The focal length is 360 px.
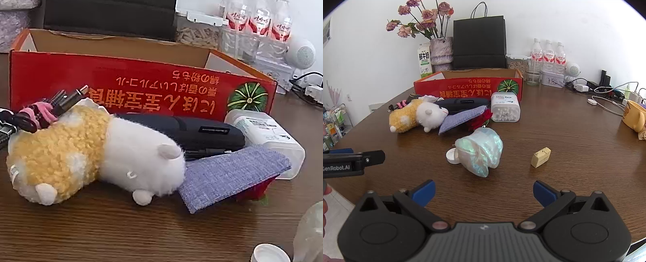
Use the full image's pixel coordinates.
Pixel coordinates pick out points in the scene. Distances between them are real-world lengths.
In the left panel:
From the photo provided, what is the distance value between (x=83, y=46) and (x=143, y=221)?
0.409 meters

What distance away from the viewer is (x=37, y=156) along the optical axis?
9.19 inches

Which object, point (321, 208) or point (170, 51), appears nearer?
point (321, 208)

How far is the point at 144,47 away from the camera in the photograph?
24.57 inches

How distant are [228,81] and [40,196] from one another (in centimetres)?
28.8

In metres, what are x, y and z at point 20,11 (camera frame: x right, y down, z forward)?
(-0.267, -0.250, 0.662)

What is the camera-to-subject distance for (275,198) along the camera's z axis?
0.342 m

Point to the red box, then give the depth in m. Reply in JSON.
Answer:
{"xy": [140, 82], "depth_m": 0.409}

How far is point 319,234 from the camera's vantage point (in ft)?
0.737

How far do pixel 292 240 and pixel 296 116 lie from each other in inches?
15.75

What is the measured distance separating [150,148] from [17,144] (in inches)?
3.79

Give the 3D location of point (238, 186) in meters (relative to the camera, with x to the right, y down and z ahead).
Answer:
(0.061, 0.041, 0.279)

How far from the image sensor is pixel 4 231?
22.1 cm

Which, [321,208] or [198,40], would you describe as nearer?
[321,208]

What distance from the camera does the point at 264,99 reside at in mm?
463

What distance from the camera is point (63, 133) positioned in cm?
25.8

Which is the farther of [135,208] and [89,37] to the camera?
[89,37]

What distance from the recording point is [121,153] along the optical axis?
10.63 inches
